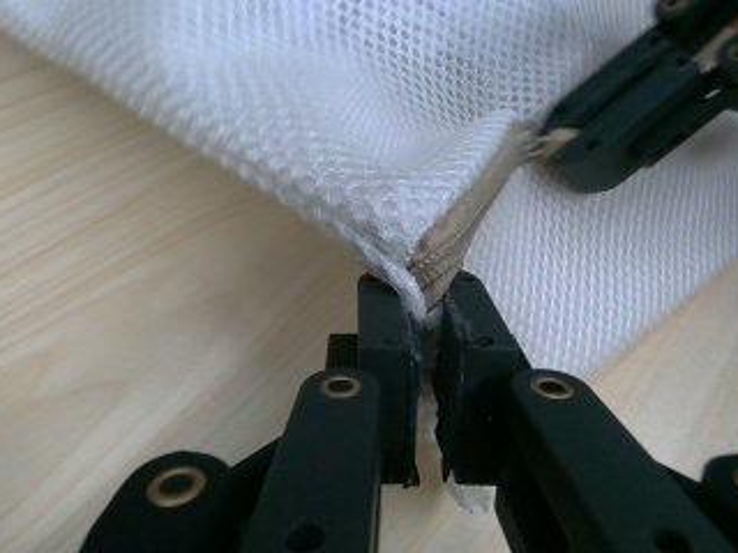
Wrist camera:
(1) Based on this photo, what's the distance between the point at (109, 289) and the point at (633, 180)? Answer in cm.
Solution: 19.1
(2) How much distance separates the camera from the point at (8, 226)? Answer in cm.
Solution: 16.1
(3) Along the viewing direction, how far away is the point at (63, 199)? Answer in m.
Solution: 0.169
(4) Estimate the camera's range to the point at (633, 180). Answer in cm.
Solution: 19.3
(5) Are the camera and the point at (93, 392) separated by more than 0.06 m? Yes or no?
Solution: yes
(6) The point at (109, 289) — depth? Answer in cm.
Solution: 15.4
